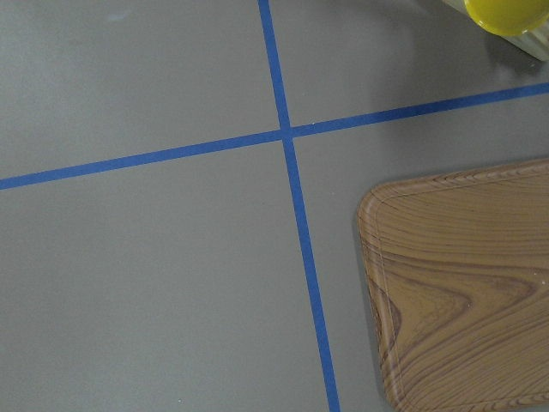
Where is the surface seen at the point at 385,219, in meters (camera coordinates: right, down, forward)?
(0.099, 0.010, 0.355)

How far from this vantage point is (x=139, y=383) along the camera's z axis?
37.3 cm

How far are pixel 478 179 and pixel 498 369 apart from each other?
0.548ft

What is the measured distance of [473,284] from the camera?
35.0 cm

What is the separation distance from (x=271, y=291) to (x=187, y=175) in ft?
0.44

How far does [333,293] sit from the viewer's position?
1.209ft

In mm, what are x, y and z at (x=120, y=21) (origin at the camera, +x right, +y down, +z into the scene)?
(-148, -180, 382)

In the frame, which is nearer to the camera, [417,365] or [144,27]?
[417,365]

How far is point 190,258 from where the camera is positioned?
374 millimetres

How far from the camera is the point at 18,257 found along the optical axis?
14.90 inches

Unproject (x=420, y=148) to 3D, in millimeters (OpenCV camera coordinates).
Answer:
(136, -55, 370)

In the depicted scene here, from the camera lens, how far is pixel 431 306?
1.149 ft

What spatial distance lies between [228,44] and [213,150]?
0.336 ft

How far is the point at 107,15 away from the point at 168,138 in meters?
0.14

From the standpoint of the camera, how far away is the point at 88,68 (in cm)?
38.2

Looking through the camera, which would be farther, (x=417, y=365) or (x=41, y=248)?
(x=41, y=248)

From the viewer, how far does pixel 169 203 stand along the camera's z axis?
0.38 m

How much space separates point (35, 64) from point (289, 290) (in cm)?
32.6

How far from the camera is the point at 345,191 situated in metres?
0.37

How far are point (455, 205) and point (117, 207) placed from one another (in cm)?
30.9

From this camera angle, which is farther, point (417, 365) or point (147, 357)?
point (147, 357)
